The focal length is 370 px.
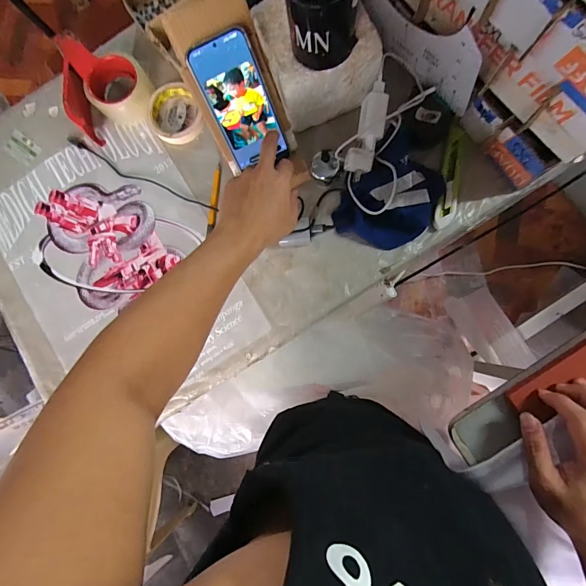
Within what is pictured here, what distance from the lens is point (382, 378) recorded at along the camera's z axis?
67.9cm

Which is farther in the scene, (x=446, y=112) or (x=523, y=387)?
(x=446, y=112)

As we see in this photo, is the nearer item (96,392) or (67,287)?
(96,392)

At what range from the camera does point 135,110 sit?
59.9cm

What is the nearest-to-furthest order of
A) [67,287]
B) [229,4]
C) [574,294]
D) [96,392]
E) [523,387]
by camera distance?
[96,392] < [523,387] < [229,4] < [67,287] < [574,294]

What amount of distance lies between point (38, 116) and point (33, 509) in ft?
2.307

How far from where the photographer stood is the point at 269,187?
430mm

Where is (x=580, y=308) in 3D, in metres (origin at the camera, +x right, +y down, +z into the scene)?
(0.822, 0.043, 1.053)

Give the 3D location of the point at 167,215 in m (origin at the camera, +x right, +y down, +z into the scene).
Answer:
(-0.203, -0.126, 0.596)

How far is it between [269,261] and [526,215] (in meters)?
1.120

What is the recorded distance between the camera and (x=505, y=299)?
123.3 cm

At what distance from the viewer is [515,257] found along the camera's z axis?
1.287 metres

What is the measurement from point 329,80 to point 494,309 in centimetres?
81.2

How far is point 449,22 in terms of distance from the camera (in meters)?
0.463

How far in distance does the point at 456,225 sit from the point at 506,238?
35.29 inches

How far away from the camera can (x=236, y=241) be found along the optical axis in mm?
395

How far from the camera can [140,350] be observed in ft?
0.969

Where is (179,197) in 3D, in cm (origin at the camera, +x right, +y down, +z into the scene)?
(-18.3, -15.5, 59.6)

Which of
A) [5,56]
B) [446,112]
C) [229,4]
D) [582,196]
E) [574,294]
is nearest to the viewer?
[229,4]

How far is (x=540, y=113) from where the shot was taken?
436mm

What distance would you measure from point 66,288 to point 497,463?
0.643 m

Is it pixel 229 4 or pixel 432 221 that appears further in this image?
pixel 432 221

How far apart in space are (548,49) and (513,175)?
17.4 centimetres
